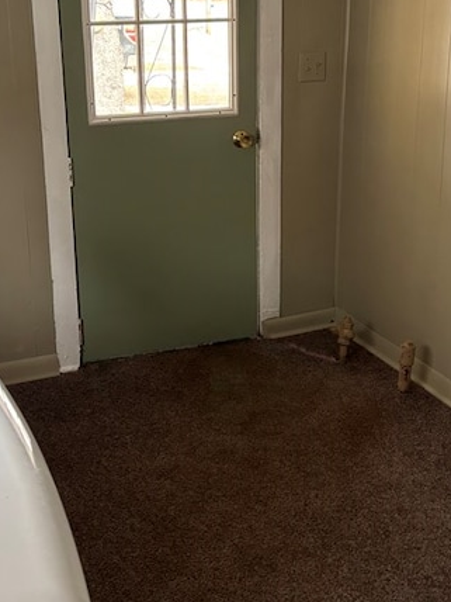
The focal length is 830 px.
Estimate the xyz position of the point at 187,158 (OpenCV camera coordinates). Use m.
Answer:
(-0.15, -0.57, 3.27)

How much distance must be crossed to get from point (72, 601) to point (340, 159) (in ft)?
9.47

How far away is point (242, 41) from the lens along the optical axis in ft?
10.5

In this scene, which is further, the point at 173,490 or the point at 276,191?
the point at 276,191

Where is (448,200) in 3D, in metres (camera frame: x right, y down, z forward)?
(0.78, -0.35, 2.89)

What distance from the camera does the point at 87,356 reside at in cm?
338

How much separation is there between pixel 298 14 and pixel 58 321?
1.55 metres

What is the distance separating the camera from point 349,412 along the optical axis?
3.01m

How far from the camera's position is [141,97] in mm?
3122

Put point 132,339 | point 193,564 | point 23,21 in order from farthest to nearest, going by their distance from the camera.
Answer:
point 132,339 > point 23,21 > point 193,564

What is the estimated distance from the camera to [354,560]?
2.25 m

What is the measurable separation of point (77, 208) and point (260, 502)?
134 cm

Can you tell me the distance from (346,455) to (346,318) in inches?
29.0

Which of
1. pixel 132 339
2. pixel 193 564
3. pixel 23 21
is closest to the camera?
pixel 193 564

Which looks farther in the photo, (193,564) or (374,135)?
(374,135)

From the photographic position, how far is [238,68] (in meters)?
3.21

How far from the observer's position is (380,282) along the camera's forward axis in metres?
3.40

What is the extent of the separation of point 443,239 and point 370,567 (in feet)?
4.05

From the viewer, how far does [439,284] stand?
9.94 feet

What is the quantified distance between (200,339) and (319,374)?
55 cm

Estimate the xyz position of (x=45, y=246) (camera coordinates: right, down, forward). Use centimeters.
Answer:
(-69, -21, 318)

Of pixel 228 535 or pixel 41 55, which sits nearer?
pixel 228 535

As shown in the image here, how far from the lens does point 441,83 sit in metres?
2.83
